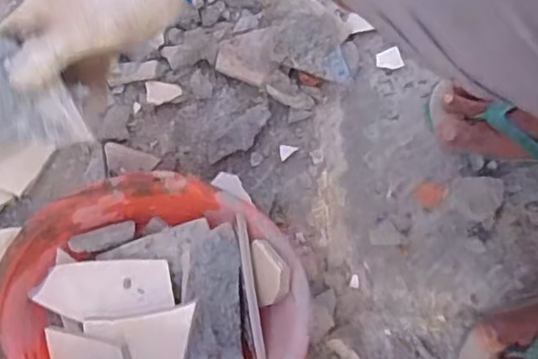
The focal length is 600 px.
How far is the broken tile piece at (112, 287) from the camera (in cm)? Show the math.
Opposite edges: (32, 297), (172, 284)
Real size ≈ 12.0 cm
Size in the image = √((172 - 32)² + (297 - 284)²) = 141 px
Distance = focal length × real size / size in the image = 600 × 12.0 / 141 = 51.1 cm
